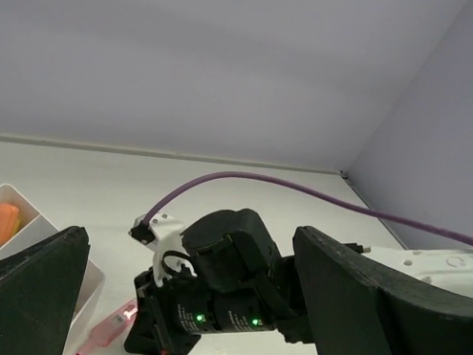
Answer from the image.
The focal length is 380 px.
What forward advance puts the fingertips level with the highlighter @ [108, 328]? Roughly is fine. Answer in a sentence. The approach-axis offset between the TCP and the highlighter @ [108, 328] is 3 in.
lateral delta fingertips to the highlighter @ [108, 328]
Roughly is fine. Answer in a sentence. The left/right displacement of the highlighter @ [108, 328] relative to the tool tip is 4 in to the left.
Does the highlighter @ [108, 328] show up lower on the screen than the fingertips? Yes.
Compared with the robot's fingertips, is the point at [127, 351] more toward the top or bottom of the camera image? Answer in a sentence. The point at [127, 351] is closer to the bottom edge than the robot's fingertips.
